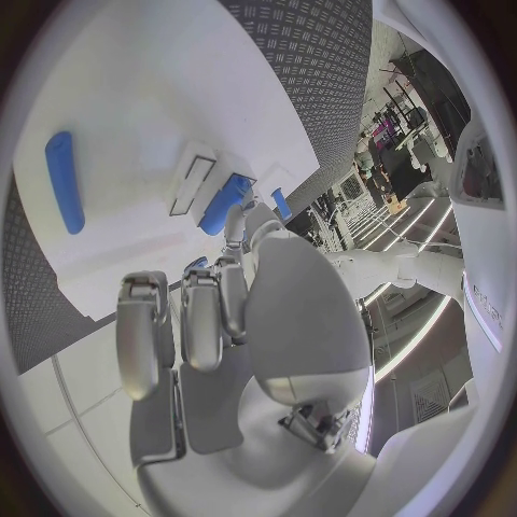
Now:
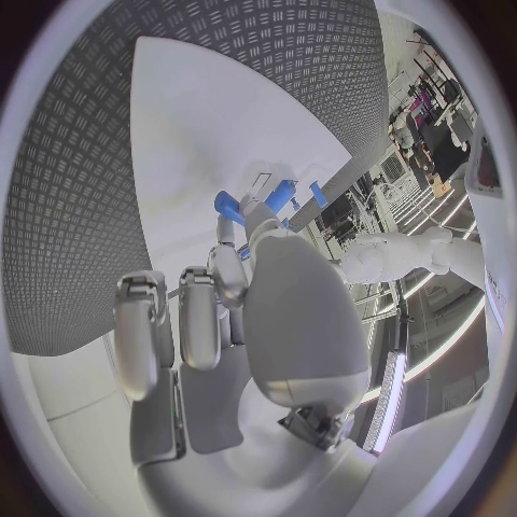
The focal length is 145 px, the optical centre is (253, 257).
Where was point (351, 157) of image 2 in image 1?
[319, 167]
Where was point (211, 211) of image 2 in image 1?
[148, 213]
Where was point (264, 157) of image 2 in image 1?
[220, 143]
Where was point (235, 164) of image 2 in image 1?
[178, 144]
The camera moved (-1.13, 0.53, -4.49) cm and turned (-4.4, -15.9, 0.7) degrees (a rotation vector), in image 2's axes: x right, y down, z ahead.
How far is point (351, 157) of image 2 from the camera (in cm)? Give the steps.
Same point in image 1: (319, 167)
Lens distortion: too large to triangulate
Estimated depth ≈ 27.1 cm
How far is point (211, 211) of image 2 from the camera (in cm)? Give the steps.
Same point in image 1: (148, 213)
Lens distortion: too large to triangulate
Estimated depth ≈ 18.0 cm
